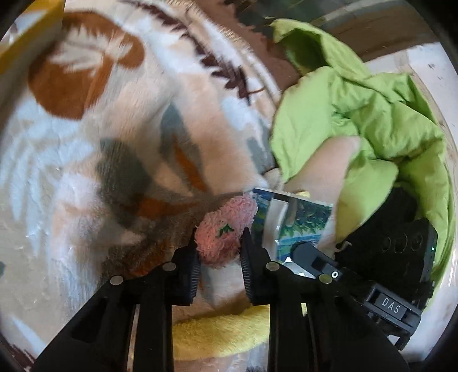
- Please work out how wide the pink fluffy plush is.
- 2.5 centimetres
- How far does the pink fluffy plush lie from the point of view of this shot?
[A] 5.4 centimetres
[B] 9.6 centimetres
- B
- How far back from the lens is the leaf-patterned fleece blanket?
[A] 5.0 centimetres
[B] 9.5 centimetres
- B
